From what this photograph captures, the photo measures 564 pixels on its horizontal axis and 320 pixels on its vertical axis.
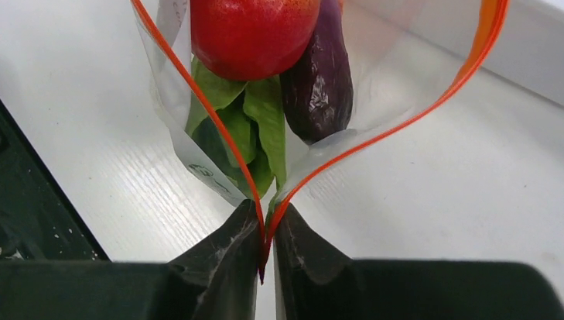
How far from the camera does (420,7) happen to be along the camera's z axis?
1.051 feet

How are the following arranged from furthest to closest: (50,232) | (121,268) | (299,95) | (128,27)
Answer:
1. (128,27)
2. (50,232)
3. (299,95)
4. (121,268)

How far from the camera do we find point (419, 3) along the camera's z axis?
0.317 metres

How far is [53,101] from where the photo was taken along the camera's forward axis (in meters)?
0.351

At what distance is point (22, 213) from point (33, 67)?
15.8 centimetres

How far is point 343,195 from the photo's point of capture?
342mm

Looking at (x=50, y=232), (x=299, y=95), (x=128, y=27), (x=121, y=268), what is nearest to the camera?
(x=121, y=268)

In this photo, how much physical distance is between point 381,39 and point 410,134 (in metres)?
0.107

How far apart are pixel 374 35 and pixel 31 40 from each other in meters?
0.378

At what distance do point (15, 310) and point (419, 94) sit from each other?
0.377 m

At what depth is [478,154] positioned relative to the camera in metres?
0.349

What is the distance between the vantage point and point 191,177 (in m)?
0.343

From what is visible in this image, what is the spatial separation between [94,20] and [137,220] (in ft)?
0.742

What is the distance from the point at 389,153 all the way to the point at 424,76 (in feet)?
0.300

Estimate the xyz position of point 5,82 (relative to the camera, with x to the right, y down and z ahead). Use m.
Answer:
(-0.303, -0.085, 0.353)

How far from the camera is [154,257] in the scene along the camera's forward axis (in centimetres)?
33.3

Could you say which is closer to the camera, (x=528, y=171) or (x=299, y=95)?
(x=299, y=95)

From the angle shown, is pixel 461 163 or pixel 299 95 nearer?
pixel 299 95

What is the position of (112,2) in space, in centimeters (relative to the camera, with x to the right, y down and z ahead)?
(-18.9, -17.5, 36.5)

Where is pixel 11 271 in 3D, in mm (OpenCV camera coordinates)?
(-27, 11, 32)

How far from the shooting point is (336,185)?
13.53 inches

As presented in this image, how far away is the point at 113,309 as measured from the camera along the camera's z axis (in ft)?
0.098
